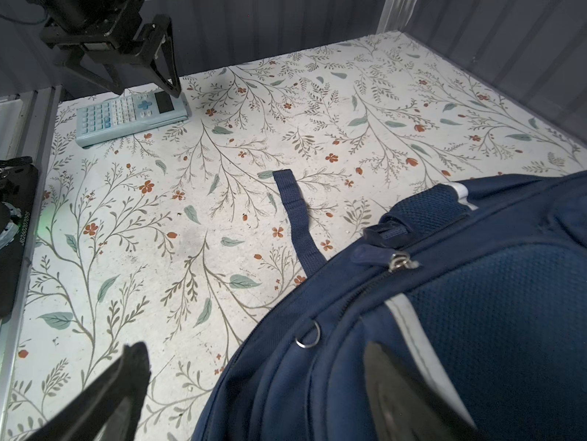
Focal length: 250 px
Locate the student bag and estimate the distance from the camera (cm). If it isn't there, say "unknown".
<491, 305>, 13cm
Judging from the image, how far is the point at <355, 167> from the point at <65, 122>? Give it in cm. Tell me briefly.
Straight line: 45cm.
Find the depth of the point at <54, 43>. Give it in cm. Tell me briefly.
22cm, roughly.
